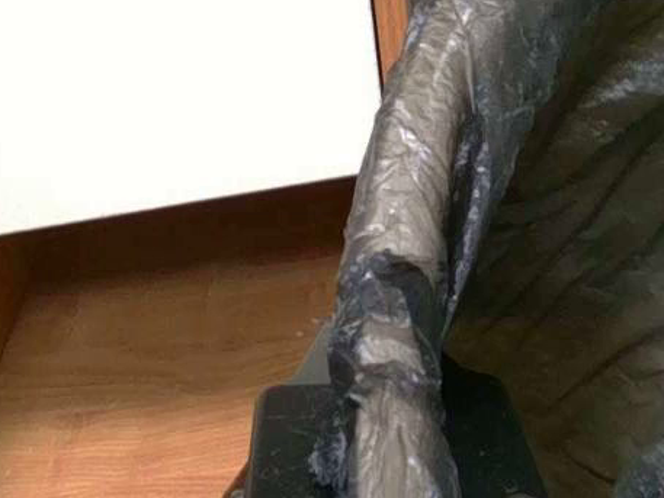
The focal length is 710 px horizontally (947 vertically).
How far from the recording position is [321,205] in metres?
0.642

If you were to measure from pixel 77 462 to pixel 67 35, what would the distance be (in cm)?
30.4

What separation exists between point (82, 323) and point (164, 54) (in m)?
0.354

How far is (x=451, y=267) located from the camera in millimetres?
134

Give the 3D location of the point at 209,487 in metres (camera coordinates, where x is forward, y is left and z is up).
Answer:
(0.491, 0.086, -0.126)

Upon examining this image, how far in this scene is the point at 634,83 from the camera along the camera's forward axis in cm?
17.8

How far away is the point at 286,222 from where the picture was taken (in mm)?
630

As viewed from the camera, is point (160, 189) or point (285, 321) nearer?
point (160, 189)

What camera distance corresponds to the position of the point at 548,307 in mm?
216

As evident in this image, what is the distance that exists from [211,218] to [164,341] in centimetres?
11.5

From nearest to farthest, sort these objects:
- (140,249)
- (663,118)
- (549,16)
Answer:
(549,16) < (663,118) < (140,249)

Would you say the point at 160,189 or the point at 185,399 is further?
the point at 185,399

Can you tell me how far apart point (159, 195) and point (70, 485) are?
0.258 m

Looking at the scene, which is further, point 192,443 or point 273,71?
point 192,443

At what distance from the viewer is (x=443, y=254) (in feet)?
0.406

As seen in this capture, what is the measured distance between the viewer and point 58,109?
0.321 metres

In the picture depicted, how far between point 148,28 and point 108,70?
0.025 meters

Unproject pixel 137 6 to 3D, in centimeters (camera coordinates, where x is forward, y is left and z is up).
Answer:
(29.6, 8.0, 7.5)

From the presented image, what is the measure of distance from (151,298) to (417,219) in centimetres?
51.8

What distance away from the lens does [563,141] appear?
185mm

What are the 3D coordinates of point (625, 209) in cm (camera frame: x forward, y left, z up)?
(19.9, -8.1, 0.8)

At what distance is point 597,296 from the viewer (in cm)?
21.4

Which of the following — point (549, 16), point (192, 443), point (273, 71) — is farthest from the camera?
point (192, 443)
